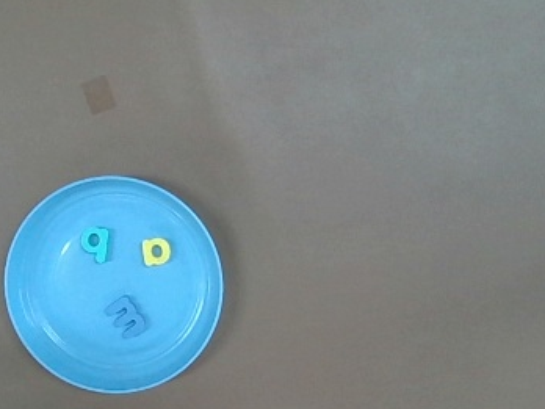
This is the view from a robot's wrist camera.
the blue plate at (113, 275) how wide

Probably around 19.8 cm.

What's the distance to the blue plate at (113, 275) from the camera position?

It's roughly 56.6 cm from the lens.

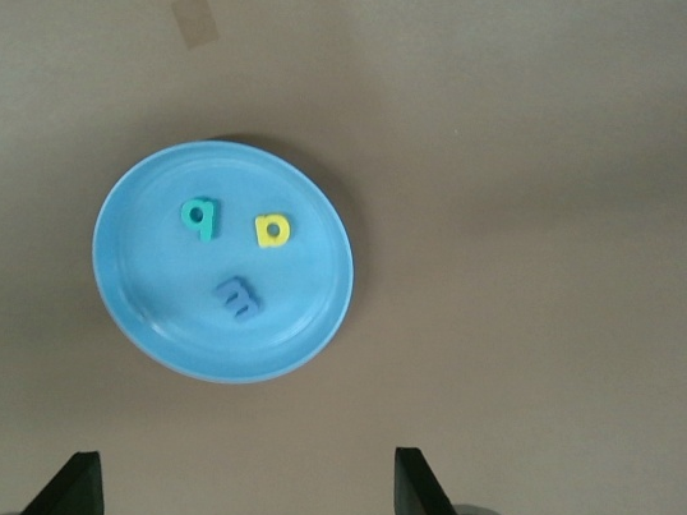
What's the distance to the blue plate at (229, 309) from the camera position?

It's roughly 40.3 cm from the lens.

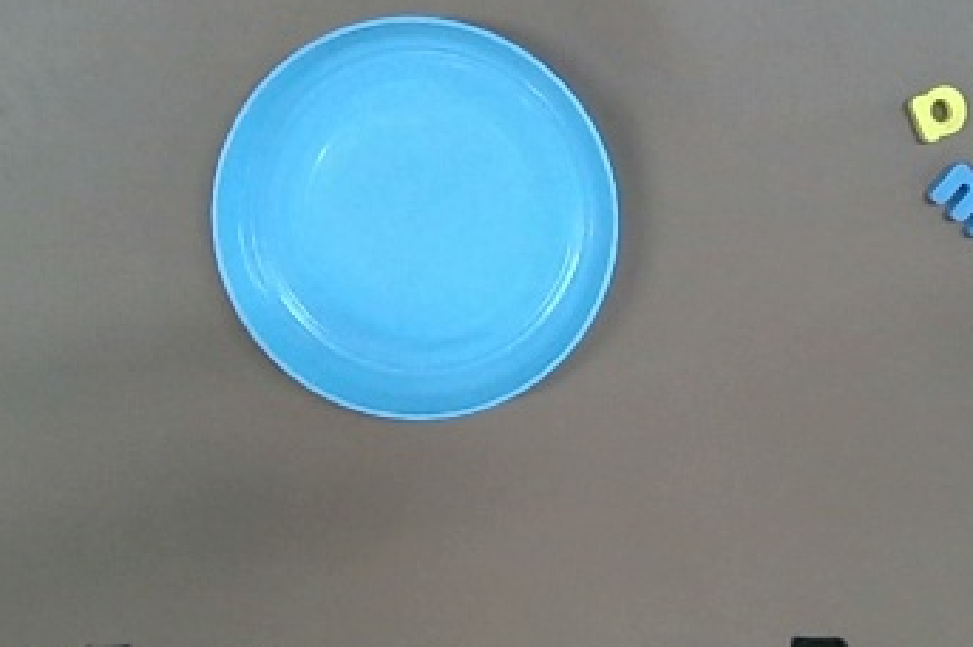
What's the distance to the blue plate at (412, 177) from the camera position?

It's roughly 55.1 cm from the lens.

